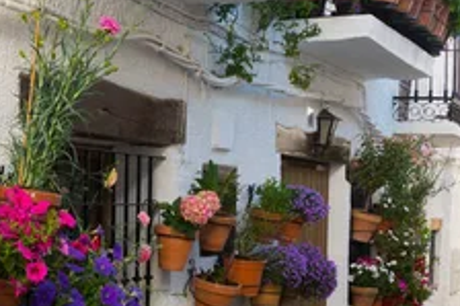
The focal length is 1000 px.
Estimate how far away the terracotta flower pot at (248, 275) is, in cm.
559.4
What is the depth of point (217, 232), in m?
5.309
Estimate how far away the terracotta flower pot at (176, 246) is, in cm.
500.8
